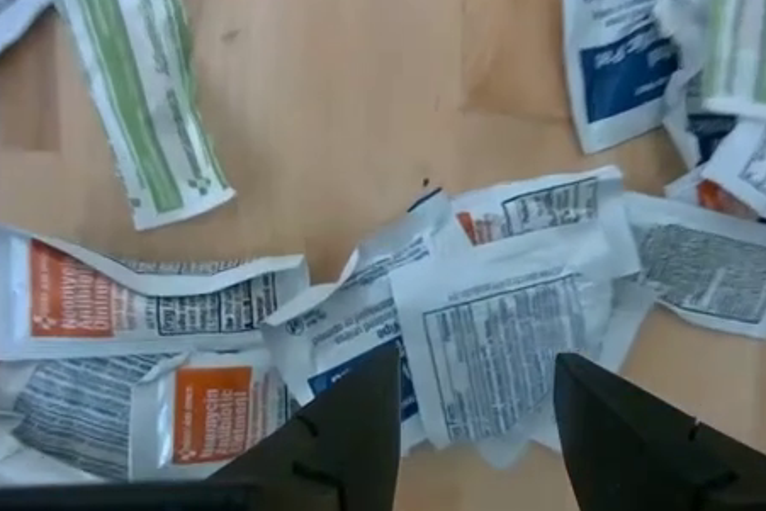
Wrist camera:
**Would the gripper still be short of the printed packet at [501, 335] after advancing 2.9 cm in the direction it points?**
nope

